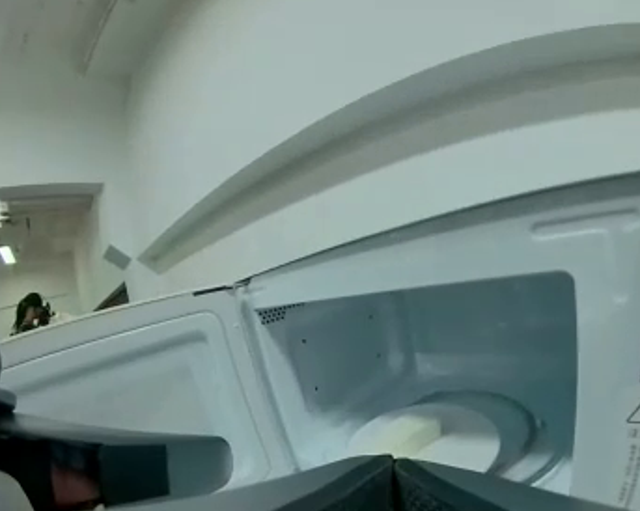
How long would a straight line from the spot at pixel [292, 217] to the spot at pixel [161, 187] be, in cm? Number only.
108.0
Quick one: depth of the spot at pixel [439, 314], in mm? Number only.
410
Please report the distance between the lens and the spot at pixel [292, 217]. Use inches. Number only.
47.5
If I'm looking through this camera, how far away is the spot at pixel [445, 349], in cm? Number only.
40.4
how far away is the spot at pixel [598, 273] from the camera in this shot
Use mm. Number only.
72
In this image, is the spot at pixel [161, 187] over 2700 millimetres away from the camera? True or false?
False.
